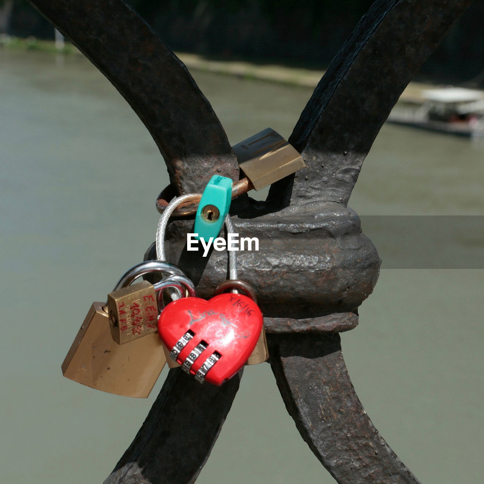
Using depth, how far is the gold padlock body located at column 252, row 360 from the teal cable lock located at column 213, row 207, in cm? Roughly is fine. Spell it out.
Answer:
seven centimetres
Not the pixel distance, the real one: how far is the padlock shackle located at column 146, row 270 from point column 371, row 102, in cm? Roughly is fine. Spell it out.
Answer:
thirteen centimetres
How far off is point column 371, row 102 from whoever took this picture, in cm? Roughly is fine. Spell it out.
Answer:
forty-five centimetres
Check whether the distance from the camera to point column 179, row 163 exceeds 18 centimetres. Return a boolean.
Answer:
true
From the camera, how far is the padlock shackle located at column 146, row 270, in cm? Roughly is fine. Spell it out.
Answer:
forty-two centimetres
